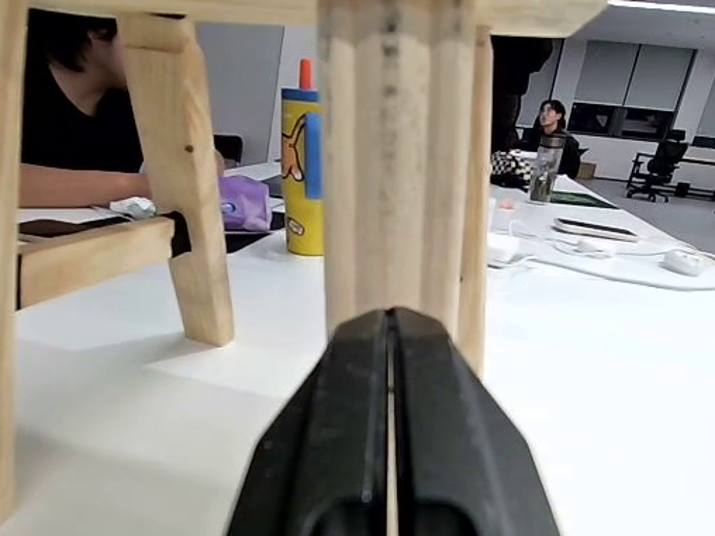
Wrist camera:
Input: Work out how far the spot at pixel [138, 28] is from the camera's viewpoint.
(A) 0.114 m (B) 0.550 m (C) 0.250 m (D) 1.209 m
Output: C
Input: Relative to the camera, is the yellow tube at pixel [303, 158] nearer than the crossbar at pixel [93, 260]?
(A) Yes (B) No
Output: B
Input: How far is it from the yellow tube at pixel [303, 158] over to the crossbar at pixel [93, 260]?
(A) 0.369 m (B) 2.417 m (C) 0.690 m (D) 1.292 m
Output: A
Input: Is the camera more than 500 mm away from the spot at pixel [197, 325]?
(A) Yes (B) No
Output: B
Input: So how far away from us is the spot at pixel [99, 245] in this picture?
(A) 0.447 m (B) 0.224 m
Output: B
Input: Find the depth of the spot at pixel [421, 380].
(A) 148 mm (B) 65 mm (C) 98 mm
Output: B
